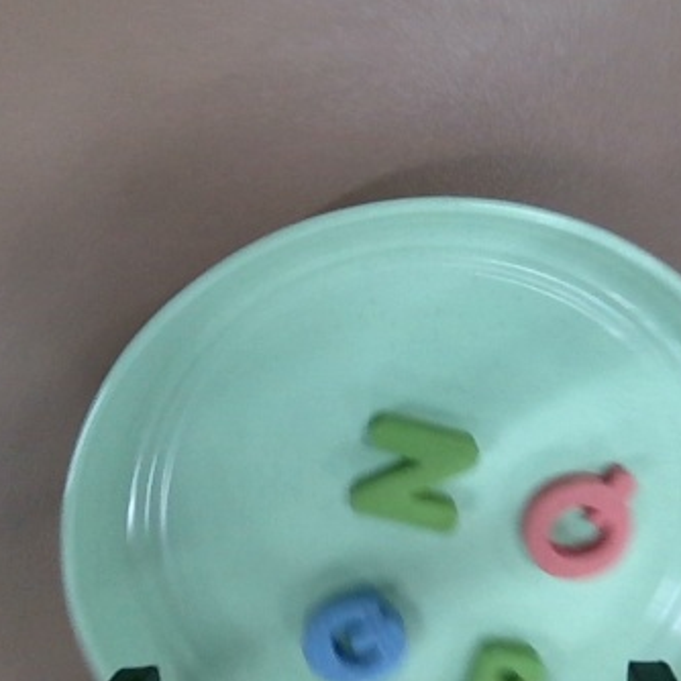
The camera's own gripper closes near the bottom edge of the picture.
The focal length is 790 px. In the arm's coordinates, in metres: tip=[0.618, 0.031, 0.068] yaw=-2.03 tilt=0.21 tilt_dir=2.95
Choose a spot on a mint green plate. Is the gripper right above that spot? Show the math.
Mint green plate: pixel (512, 325)
Spot straight below the gripper: (393, 517)
Error right in the image ≈ 0.036 m
Error up in the image ≈ 0.057 m
Image right, in the arm's axes = (cos(yaw), sin(yaw)) = (cos(-2.03), sin(-2.03)) = (-0.443, -0.896)
Image up, in the arm's axes = (-sin(yaw), cos(yaw)) = (0.896, -0.443)
Move = error right × image right + error up × image up = 0.036 × (-0.443, -0.896) + 0.057 × (0.896, -0.443) = (0.035, -0.058) m
Goal = tip + move = (0.618, 0.031) + (0.035, -0.058) = (0.653, -0.027) m
Distance to move = √(0.035² + (-0.058)²) = 0.068 m
Lined up (within 0.02 m)? 0.068 ≥ 0.02, so no
